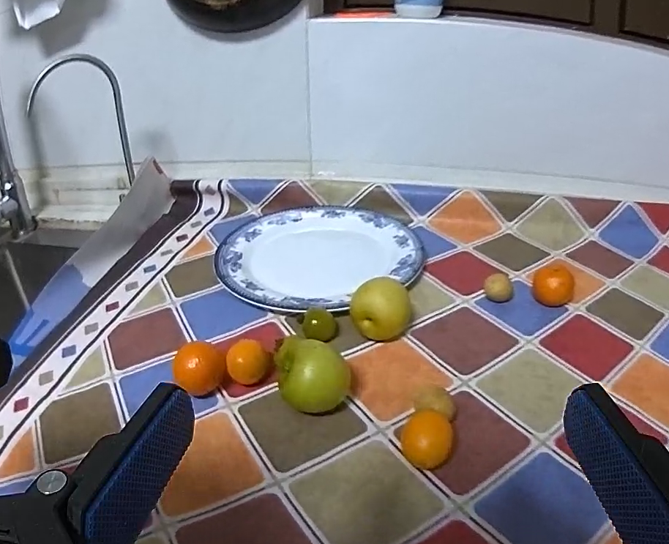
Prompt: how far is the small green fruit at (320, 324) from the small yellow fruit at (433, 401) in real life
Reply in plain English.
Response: The distance is about 11.7 centimetres.

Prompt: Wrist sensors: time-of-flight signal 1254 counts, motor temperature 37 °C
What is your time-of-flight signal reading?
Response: My time-of-flight signal reads 1254 counts.

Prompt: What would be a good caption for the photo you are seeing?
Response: Assorted fruit scattered around a blue-and-white plate on a colourful checked surface.

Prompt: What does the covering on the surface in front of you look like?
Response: It has a pattern of multicoloured diamonds separated by pale lines.

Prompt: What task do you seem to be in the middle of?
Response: I may be about to pick up some of the loose fruit, perhaps to put it on the empty plate, though the photo alone doesn't confirm this.

